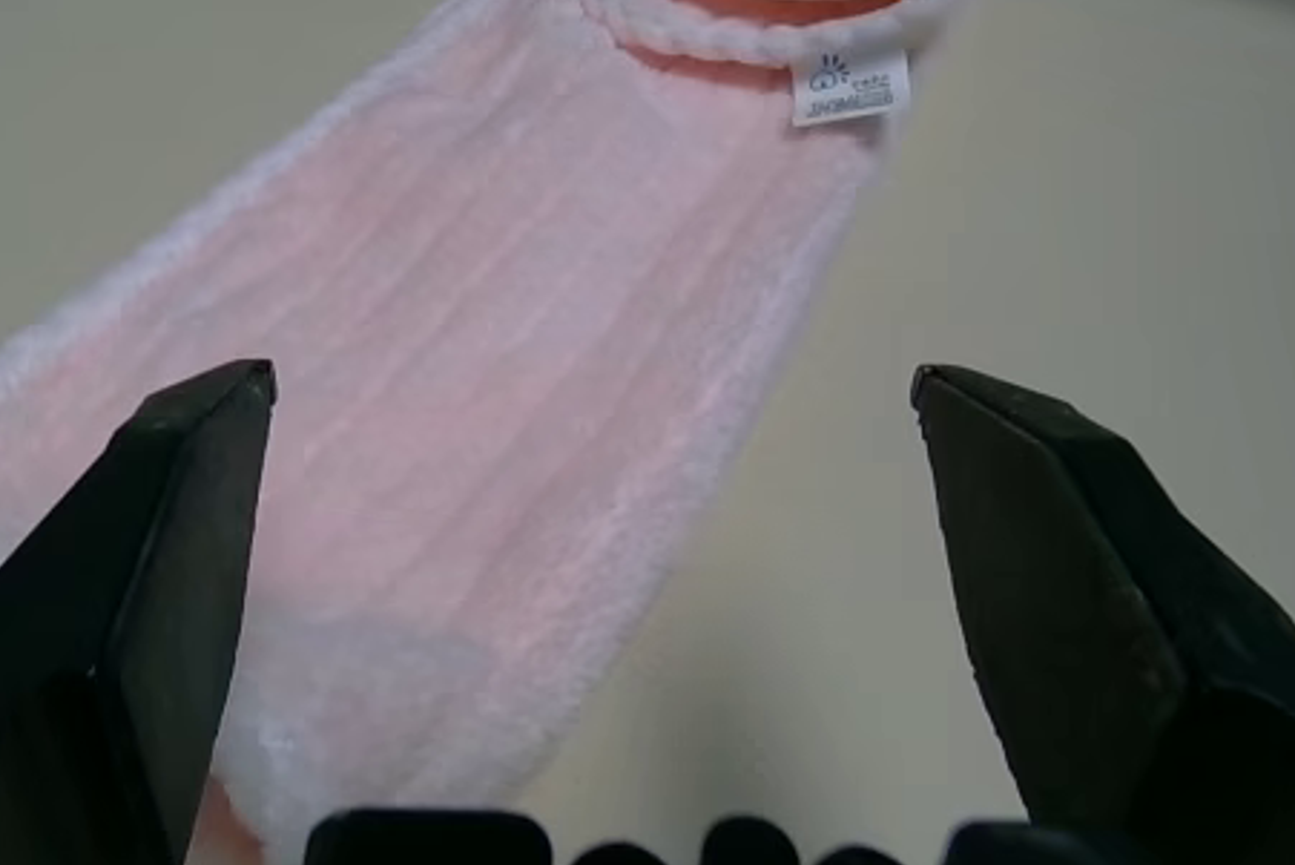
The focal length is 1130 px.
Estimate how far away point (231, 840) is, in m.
0.16
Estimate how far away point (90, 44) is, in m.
0.30
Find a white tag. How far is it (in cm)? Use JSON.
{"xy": [848, 84], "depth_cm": 26.9}
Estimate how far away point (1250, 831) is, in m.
0.07
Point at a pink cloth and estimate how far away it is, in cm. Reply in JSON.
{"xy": [524, 271], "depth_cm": 23.4}
